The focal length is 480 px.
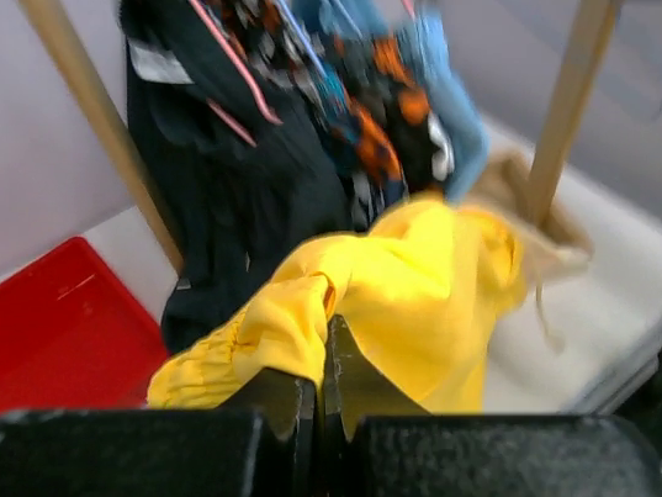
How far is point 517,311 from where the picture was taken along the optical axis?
0.675 m

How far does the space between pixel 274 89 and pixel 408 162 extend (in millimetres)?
118

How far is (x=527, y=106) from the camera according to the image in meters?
0.906

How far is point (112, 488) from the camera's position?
0.030 m

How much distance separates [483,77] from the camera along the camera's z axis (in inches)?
37.84

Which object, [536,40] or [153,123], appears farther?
[536,40]

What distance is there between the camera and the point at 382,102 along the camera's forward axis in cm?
34.5

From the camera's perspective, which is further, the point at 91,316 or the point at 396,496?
the point at 91,316

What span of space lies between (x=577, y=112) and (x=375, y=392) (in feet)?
1.999

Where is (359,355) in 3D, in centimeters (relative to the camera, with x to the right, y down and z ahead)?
(0.6, 2.3, 10.3)

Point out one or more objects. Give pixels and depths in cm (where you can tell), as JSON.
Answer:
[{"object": "white label", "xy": [158, 64], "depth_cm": 40.0}, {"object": "black shorts", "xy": [238, 188]}, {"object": "patterned shorts", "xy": [374, 126], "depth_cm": 34.6}]

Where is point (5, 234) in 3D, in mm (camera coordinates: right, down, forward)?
(-523, -22, 757)

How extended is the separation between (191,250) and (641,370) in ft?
1.906

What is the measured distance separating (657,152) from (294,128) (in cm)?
66.7

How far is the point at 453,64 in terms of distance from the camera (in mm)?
1020

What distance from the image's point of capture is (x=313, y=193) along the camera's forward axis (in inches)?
14.40

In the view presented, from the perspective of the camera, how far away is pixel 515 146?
2.957ft

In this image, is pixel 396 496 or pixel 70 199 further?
pixel 70 199
